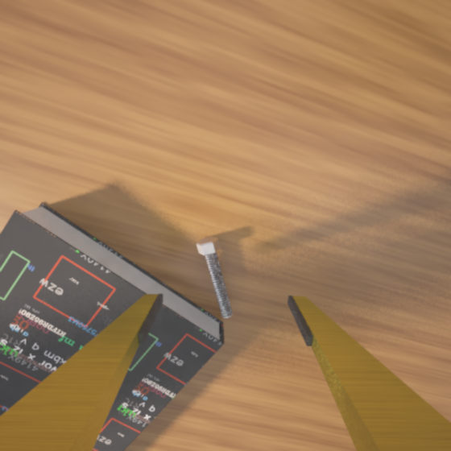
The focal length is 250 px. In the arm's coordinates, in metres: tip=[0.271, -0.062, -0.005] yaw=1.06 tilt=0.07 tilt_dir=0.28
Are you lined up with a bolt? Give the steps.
Bolt: at (209, 250)
Going straight down, the gripper lands at: (223, 272)
Offset right in the image: about -0.008 m
Offset up in the image: about 0.021 m
Image right, in the arm's axes = (cos(yaw), sin(yaw)) = (cos(1.06), sin(1.06)) = (0.489, 0.872)
Image up, in the arm's axes = (-sin(yaw), cos(yaw)) = (-0.872, 0.489)
Move = offset right * image right + offset up * image up = -0.008 * (0.489, 0.872) + 0.021 * (-0.872, 0.489) = (-0.022, 0.003) m
Goal = tip + move = (0.271, -0.062) + (-0.022, 0.003) = (0.249, -0.059) m
Distance to move = sqrt((-0.022)^2 + 0.003^2) = 0.022 m
Lined up (within 0.02 m)? 0.022 >= 0.02, so no
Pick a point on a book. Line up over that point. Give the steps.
Book: at (78, 302)
Going straight down, the gripper lands at: (223, 272)
Offset right in the image: about -0.086 m
Offset up in the image: about -0.008 m
Image right, in the arm's axes = (cos(yaw), sin(yaw)) = (cos(1.06), sin(1.06)) = (0.489, 0.872)
Image up, in the arm's axes = (-sin(yaw), cos(yaw)) = (-0.872, 0.489)
Move = offset right * image right + offset up * image up = -0.086 * (0.489, 0.872) + (-0.008) * (-0.872, 0.489) = (-0.035, -0.079) m
Goal = tip + move = (0.271, -0.062) + (-0.035, -0.079) = (0.236, -0.141) m
Distance to move = sqrt((-0.035)^2 + (-0.079)^2) = 0.086 m
Lined up already (within 0.02 m)? 0.086 >= 0.02, so no
